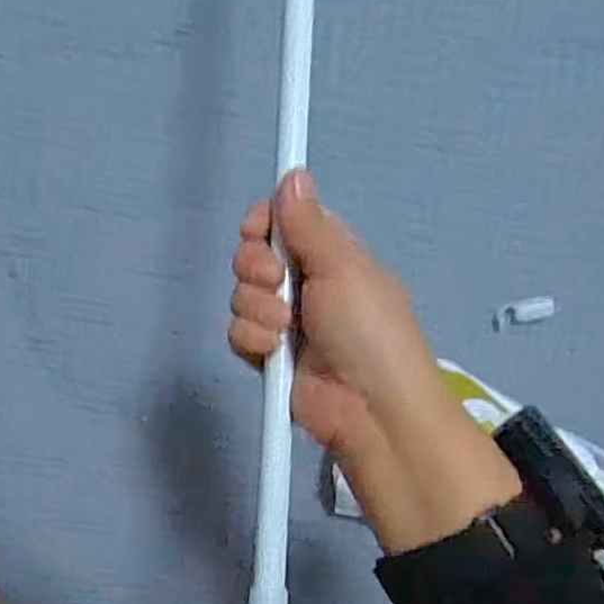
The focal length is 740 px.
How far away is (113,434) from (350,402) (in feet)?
1.19

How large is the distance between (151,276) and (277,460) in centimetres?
32.1

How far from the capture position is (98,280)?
0.61 metres

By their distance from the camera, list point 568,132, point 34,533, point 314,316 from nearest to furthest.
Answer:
1. point 314,316
2. point 34,533
3. point 568,132

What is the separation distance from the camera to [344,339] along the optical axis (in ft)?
1.03

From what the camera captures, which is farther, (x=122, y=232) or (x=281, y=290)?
(x=122, y=232)

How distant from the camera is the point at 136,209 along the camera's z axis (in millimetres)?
617

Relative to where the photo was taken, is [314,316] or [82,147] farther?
[82,147]

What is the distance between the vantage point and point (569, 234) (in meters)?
0.68

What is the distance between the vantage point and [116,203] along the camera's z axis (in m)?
0.61

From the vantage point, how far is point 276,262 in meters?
0.35

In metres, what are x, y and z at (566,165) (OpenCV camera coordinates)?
(0.230, -0.113, 0.680)

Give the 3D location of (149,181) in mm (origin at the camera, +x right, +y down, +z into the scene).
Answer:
(-124, -92, 617)

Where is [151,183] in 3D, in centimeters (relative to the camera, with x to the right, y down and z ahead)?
(-12.2, -9.1, 61.7)

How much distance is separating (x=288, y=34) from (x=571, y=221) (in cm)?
40.2

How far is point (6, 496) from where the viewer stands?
59.7 cm

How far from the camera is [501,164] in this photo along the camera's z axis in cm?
67.4

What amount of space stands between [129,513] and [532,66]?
51.0cm

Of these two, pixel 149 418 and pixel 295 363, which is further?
pixel 149 418

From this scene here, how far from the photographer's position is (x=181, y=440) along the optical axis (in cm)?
62.0

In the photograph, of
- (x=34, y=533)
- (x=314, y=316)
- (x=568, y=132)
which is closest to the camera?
(x=314, y=316)

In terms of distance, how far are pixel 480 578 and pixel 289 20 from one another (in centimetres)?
28.0

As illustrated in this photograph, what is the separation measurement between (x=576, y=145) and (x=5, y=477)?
56.5cm
